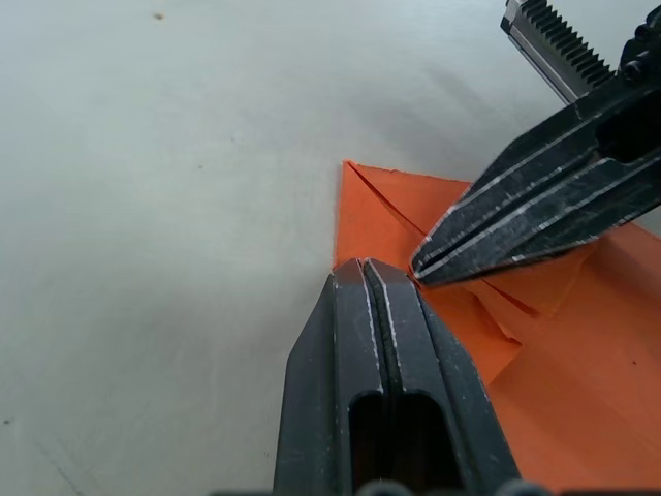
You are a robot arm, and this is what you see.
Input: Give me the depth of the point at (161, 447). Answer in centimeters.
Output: Approximately 8.8 cm
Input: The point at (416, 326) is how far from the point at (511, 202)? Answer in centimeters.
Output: Approximately 4.6 cm
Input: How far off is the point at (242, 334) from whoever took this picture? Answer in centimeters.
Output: Approximately 10.4 cm
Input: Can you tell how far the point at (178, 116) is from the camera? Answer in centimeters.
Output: Approximately 14.8 cm
